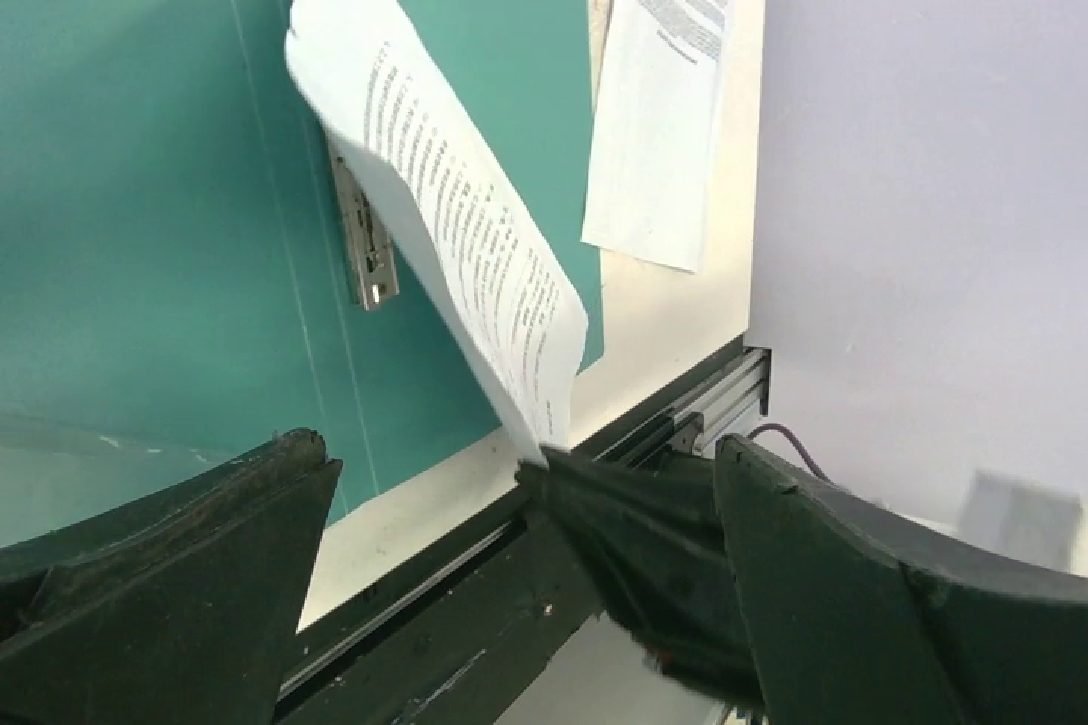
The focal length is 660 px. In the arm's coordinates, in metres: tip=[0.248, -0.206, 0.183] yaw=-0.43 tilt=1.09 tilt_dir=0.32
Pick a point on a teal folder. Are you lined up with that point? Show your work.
Teal folder: pixel (136, 328)
Where the gripper would land if lowered straight down: (159, 350)
Gap right in the image: about -0.006 m
Gap up in the image: about 0.009 m
Image right, in the arm's axes = (cos(yaw), sin(yaw)) = (cos(-0.43), sin(-0.43)) = (0.909, -0.417)
Image up, in the arm's axes = (-sin(yaw), cos(yaw)) = (0.417, 0.909)
Move = gap right * image right + gap up * image up = -0.006 * (0.909, -0.417) + 0.009 * (0.417, 0.909) = (-0.002, 0.011) m
New position = tip + move = (0.248, -0.206) + (-0.002, 0.011) = (0.246, -0.195) m
Length of the move = sqrt((-0.002)^2 + 0.011^2) = 0.011 m
Lined up (within 0.02 m)? 0.011 < 0.02, so yes
